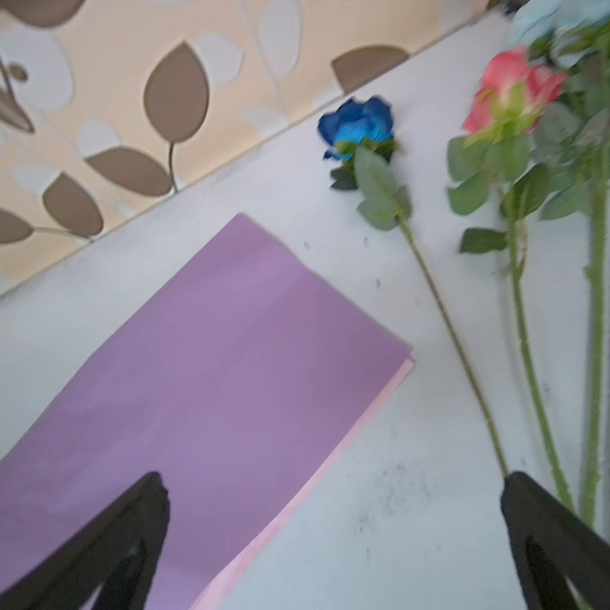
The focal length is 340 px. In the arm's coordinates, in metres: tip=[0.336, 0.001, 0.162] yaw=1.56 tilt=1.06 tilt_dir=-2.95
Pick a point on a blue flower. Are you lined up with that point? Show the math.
Blue flower: pixel (356, 123)
Spot straight below the gripper: (414, 508)
Gap right in the image ≈ -0.004 m
Gap up in the image ≈ 0.287 m
Image right, in the arm's axes = (cos(yaw), sin(yaw)) = (cos(1.56), sin(1.56)) = (0.011, 1.000)
Image up, in the arm's axes = (-sin(yaw), cos(yaw)) = (-1.000, 0.011)
Move = gap right × image right + gap up × image up = -0.004 × (0.011, 1.000) + 0.287 × (-1.000, 0.011) = (-0.287, -0.001) m
Target = tip + move = (0.336, 0.001) + (-0.287, -0.001) = (0.049, 0.000) m
Length of the move = √((-0.287)² + (-0.001)²) = 0.287 m
Lined up (within 0.02 m)? 0.287 ≥ 0.02, so no
